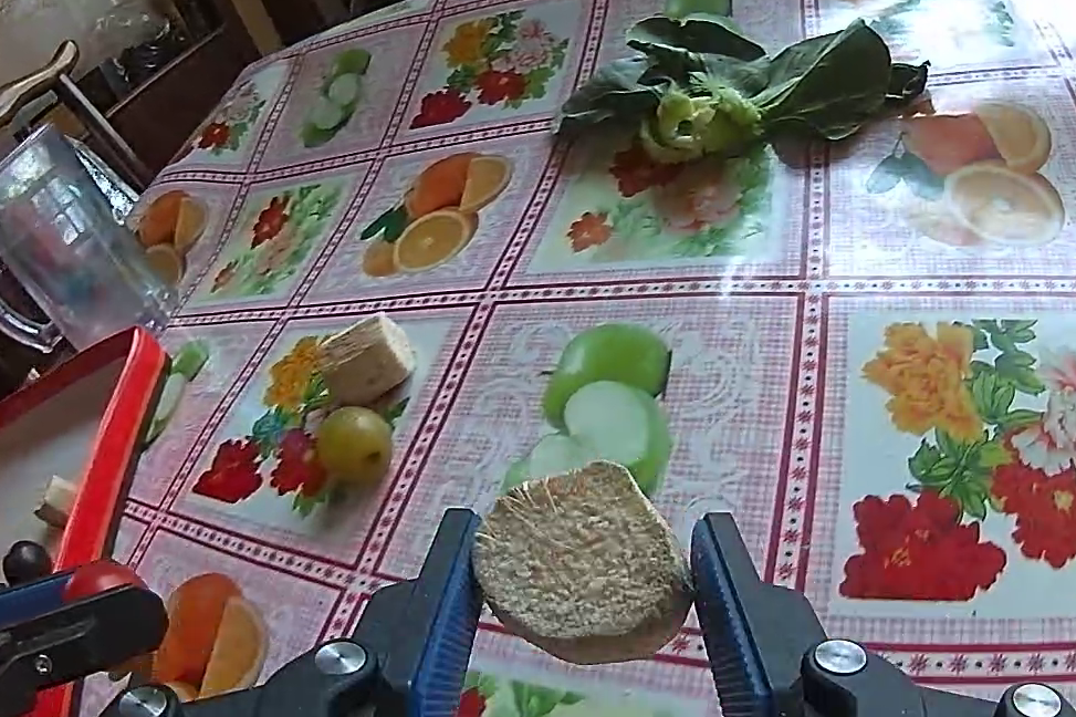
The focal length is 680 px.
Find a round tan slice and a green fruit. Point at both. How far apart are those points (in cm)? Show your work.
Round tan slice: pixel (581, 568), depth ≈ 11.0 cm
Green fruit: pixel (624, 353), depth ≈ 22.5 cm
Offset in the image plane ≈ 3.8 cm
Depth offset = 22.5 - 11.0 = 11.5 cm
Straight-line distance = sqrt(offset in the image plane^2 + depth offset^2) = sqrt(3.8^2 + 11.5^2) = 12.1 cm
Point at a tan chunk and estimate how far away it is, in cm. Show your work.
Pixel: (366, 357)
Edge pixels: (325, 383), (409, 341)
Span in pixels = sqrt((409 - 325)^2 + (383 - 341)^2) = 94 px
Physical span ≈ 3.4 cm
Depth = focal length * physical span / span in pixels = 680 * 3.4 / 94 = 24.6 cm
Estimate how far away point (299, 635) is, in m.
0.185
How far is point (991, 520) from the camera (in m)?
0.144
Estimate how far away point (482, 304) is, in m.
0.265
